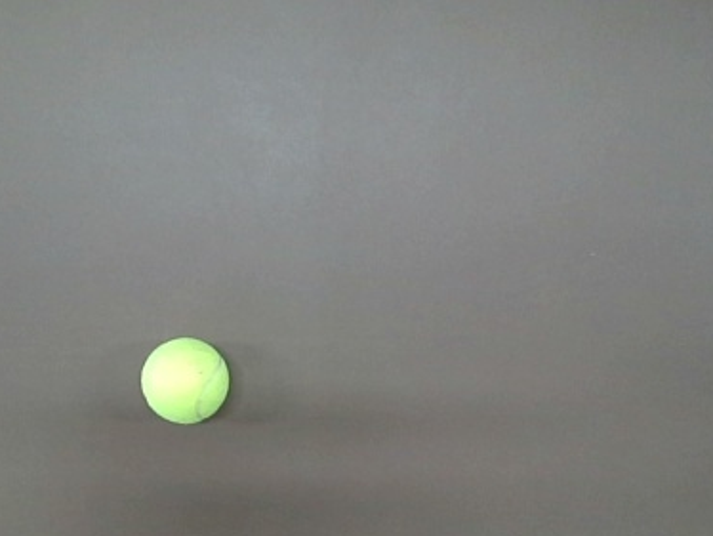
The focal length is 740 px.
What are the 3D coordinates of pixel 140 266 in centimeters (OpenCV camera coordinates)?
(-17.1, -0.1, 57.6)

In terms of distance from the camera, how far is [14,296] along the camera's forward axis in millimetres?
566

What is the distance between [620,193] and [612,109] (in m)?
0.065

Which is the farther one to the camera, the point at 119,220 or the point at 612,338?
the point at 612,338

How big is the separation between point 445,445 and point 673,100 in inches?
12.84

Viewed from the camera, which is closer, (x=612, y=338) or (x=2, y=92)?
(x=2, y=92)

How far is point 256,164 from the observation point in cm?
58.1

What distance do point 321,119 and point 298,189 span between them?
57 millimetres

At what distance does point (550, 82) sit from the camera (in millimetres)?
601

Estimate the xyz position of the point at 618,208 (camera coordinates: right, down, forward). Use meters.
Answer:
(0.207, -0.045, 0.610)

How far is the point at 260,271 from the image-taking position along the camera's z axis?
1.919 feet

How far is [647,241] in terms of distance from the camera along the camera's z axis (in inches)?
24.14

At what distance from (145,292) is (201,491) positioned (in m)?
0.169

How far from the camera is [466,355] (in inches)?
23.74

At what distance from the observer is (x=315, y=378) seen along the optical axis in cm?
59.2

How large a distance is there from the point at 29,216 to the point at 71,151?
6.1 cm

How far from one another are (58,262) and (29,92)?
0.131 meters

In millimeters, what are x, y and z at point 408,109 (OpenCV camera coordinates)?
(39, -121, 591)

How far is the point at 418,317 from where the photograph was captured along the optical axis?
1.962 ft

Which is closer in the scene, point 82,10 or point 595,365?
point 82,10

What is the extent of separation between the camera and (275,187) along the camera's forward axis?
584 mm
